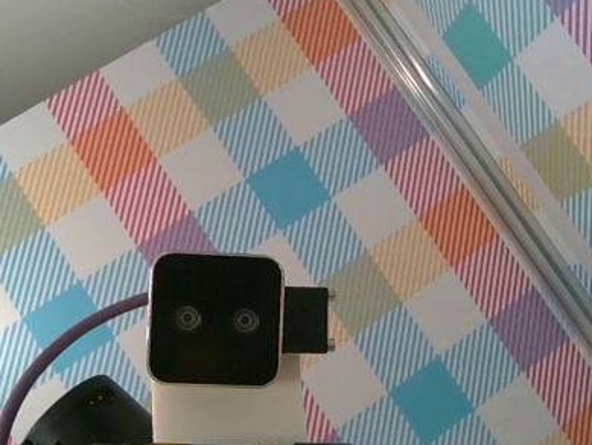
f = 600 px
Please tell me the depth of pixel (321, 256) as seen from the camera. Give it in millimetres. 826 mm
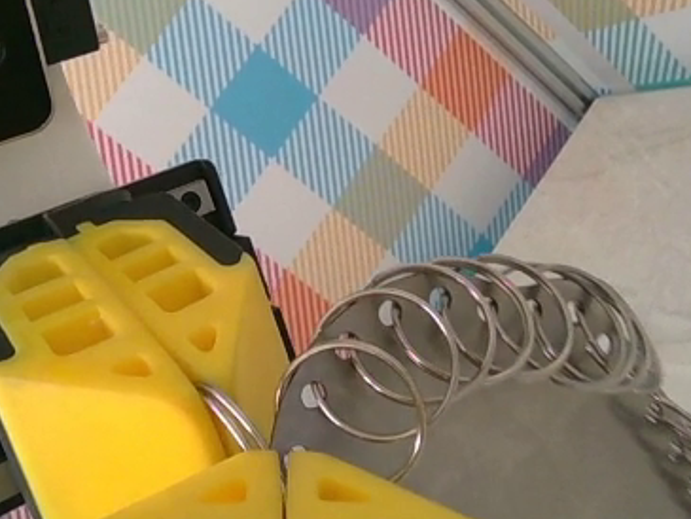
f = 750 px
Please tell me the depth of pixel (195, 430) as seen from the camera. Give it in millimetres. 106 mm
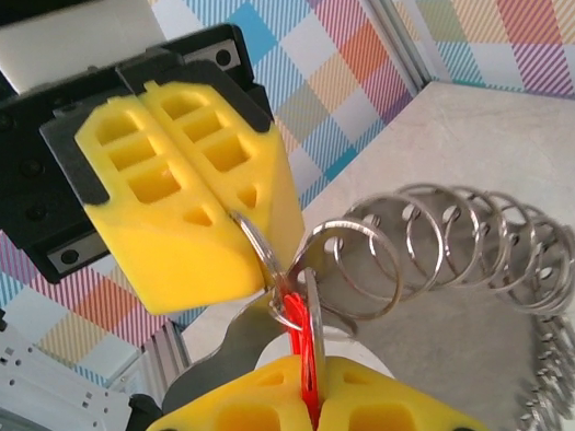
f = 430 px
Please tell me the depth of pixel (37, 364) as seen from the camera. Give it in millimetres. 452 mm
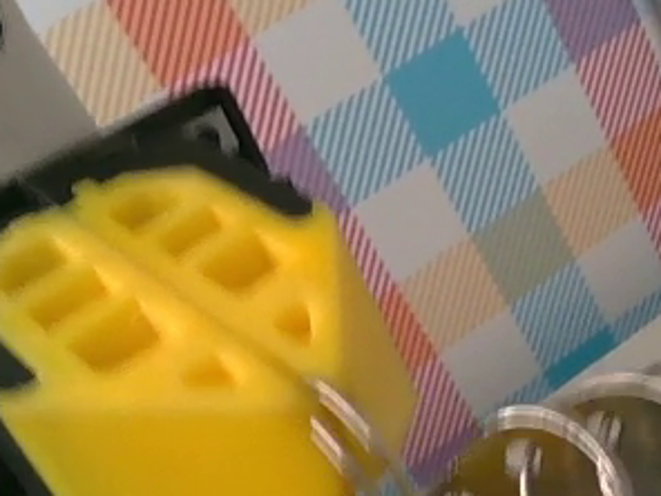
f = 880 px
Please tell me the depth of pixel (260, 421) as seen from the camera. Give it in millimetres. 95 mm
